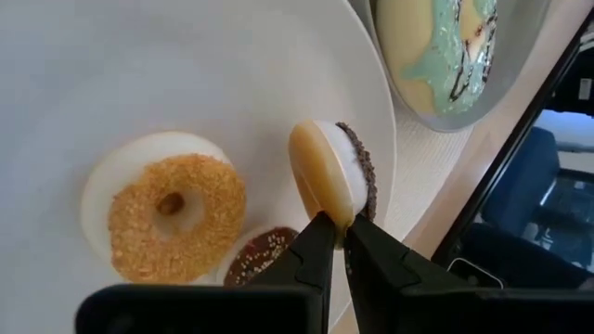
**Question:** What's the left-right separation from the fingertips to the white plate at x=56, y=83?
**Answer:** left: 7.4 centimeters

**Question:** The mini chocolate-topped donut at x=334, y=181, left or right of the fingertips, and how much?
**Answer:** right: 0.1 centimeters

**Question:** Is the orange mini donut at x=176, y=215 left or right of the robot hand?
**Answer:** left

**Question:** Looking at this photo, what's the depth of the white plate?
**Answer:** 7.8 centimeters

